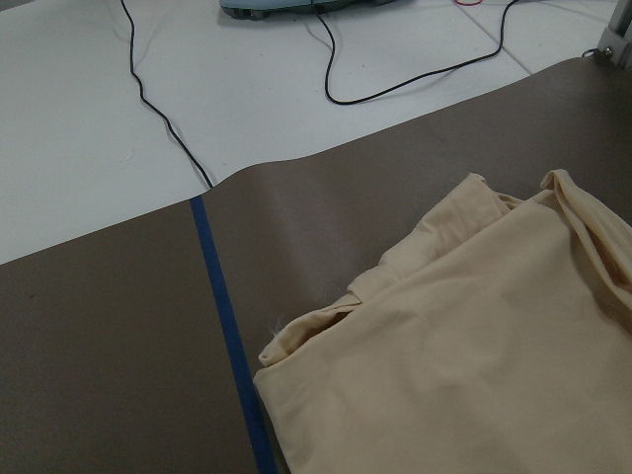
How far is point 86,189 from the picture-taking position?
540 mm

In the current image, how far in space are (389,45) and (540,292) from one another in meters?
0.45

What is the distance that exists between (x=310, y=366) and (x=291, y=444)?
0.04 meters

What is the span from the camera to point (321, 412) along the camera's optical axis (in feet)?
0.86

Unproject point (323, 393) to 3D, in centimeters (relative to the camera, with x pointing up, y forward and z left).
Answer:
(-8.9, 26.7, -0.4)

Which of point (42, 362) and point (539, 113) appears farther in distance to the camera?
point (539, 113)

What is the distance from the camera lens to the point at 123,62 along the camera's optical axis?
2.214 ft

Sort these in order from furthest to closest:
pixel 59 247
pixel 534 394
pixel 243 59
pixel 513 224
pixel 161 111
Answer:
pixel 243 59 → pixel 161 111 → pixel 59 247 → pixel 513 224 → pixel 534 394

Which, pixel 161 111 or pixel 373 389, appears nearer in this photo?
pixel 373 389

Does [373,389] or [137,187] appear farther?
[137,187]

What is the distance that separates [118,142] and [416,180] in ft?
1.32

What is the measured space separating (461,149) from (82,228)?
40.4 centimetres

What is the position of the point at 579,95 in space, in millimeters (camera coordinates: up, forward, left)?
(119, 376, -215)

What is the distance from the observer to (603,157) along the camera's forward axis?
0.34 m

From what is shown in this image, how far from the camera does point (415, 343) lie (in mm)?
279

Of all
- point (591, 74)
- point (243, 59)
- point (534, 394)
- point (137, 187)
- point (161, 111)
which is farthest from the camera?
point (243, 59)

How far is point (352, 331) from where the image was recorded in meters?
0.28

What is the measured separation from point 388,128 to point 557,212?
0.15m

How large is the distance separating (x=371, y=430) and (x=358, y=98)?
0.42 meters

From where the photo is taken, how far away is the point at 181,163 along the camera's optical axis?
1.787ft

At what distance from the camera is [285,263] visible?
1.065 ft

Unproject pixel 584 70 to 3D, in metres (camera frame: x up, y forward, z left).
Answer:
(0.144, 0.389, -0.228)

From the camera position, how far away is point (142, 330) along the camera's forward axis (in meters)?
0.31
